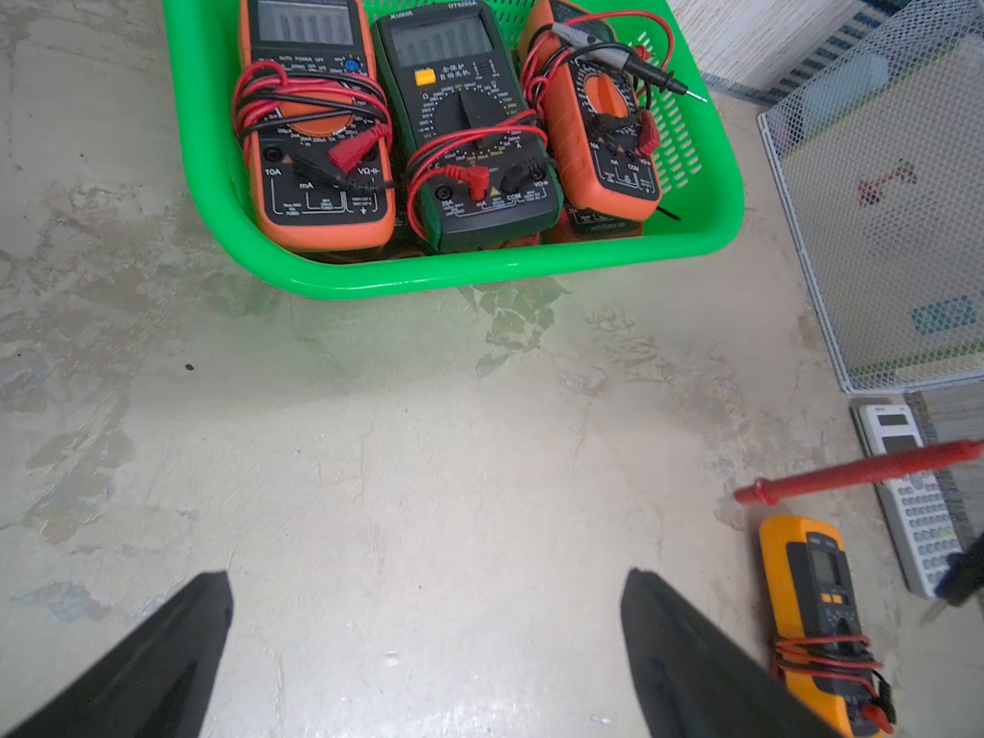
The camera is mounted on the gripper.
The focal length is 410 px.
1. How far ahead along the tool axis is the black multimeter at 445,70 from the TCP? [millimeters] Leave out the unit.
236
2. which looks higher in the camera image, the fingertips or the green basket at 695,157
the green basket at 695,157
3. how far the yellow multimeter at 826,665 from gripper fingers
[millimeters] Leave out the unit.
353
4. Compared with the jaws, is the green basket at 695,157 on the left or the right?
right
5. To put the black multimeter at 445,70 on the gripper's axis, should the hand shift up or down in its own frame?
up
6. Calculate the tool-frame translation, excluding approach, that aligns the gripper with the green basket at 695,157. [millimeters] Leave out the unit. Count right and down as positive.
206, -75
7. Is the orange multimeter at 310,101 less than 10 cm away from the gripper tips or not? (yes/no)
no
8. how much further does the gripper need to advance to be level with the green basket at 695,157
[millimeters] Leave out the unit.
292
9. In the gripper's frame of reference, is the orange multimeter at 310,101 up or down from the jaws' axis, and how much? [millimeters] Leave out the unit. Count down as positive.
-104
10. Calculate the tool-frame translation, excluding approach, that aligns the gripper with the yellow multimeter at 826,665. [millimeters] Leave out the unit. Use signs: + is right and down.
267, 210
